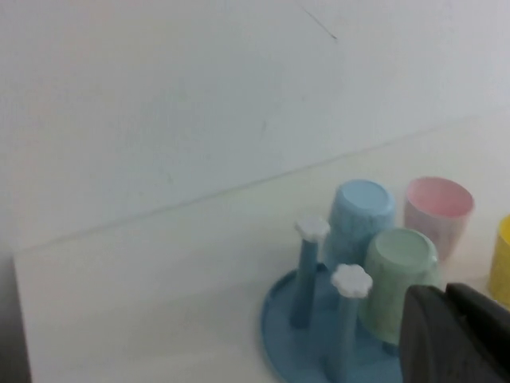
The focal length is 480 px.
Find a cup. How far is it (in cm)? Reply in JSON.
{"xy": [440, 207], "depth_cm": 60.7}
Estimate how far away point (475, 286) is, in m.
0.58
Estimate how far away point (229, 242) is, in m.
0.64
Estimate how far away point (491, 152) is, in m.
0.79
